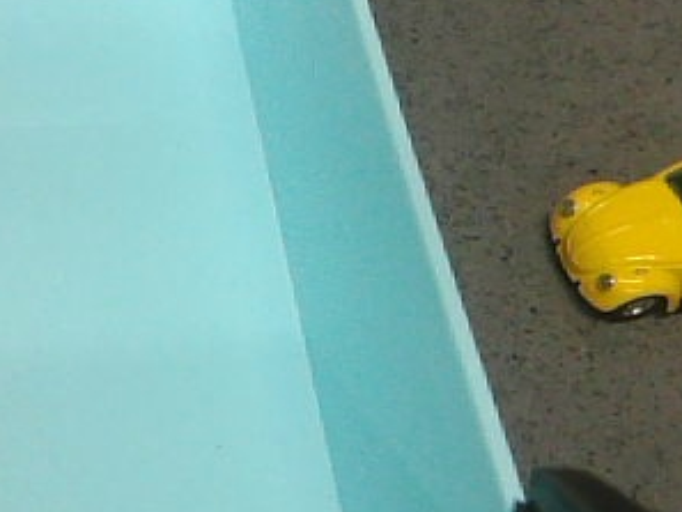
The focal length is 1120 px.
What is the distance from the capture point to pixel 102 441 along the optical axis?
1.063 feet

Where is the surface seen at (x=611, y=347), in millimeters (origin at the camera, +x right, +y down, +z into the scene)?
(88, 30, 383)

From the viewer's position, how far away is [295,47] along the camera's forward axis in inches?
13.92

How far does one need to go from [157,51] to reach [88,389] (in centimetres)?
14.6

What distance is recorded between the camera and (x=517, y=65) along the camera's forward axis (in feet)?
1.491

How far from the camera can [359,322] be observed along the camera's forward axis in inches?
11.94

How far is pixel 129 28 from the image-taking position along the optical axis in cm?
42.5

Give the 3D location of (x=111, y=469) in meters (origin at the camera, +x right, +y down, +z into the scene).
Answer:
(-0.066, 0.062, 0.319)

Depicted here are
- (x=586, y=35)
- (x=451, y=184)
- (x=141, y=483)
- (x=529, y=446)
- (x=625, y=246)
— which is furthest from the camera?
(x=586, y=35)

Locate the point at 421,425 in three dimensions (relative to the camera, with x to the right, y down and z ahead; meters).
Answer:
(0.018, 0.039, 0.262)

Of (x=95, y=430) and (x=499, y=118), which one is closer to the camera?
(x=95, y=430)

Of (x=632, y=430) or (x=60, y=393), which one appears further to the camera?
(x=632, y=430)

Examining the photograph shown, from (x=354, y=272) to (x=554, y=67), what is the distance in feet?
0.617

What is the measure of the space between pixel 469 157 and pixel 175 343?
0.452 feet

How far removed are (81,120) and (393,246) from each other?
16.6cm

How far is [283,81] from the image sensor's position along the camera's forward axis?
36.9 cm

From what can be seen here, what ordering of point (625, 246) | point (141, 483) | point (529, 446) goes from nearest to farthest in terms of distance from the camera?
point (141, 483) → point (529, 446) → point (625, 246)

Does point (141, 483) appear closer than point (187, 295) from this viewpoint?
Yes

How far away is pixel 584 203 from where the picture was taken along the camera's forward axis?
0.391 m

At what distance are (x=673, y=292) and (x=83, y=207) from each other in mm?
195

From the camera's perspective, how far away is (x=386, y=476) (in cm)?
28.8

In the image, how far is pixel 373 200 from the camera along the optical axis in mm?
287
